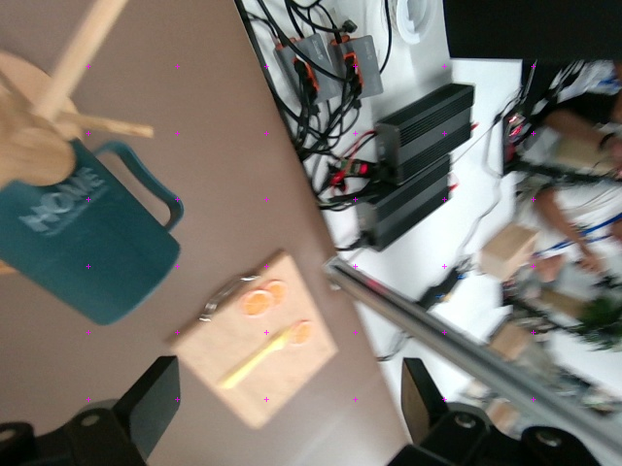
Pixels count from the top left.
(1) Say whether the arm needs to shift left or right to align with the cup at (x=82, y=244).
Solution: Left.
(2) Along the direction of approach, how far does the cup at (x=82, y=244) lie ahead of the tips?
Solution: 30 millimetres.
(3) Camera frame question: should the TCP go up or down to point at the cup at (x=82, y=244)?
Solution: Up.
